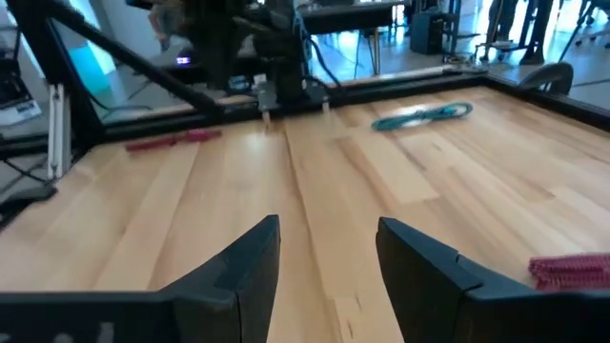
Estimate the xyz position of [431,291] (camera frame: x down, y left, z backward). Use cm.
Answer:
(2.7, -3.0, -7.1)

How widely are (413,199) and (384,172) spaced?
0.057m

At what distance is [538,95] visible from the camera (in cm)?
47.6

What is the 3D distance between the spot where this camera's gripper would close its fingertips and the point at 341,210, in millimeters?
202

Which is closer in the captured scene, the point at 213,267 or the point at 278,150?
the point at 213,267

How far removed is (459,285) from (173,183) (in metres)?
0.379

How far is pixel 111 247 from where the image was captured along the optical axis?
0.293 m

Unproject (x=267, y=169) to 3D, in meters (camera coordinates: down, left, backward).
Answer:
(-0.006, 0.045, -0.395)

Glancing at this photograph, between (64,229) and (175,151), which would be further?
(175,151)

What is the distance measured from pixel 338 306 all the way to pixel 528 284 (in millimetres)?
134

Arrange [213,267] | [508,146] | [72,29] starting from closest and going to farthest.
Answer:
[213,267] → [508,146] → [72,29]

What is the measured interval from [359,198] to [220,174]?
18.1 centimetres

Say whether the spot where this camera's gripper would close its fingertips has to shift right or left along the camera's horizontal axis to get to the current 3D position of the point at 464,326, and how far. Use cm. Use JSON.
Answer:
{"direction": "right", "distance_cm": 2.1}

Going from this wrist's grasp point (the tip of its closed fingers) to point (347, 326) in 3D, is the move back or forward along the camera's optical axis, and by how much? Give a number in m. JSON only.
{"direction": "forward", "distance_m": 0.097}

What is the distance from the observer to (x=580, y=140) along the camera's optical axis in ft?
1.222

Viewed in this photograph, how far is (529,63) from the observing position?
339.4 centimetres

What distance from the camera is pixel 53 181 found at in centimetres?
42.3

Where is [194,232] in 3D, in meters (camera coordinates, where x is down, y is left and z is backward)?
(0.057, 0.104, -0.300)

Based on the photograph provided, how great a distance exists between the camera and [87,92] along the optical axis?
1.662ft

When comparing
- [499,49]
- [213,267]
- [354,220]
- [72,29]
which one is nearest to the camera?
[213,267]

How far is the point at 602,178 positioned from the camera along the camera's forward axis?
30.5 centimetres

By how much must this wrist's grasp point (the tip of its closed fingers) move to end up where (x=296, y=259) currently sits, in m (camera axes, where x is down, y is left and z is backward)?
(0.053, 0.015, -0.149)

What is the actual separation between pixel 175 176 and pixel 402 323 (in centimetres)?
37.2

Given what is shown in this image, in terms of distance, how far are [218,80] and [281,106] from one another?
0.626 feet

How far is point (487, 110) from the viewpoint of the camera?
0.481m

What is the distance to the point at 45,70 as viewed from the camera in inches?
18.19

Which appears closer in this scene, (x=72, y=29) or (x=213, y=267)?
(x=213, y=267)
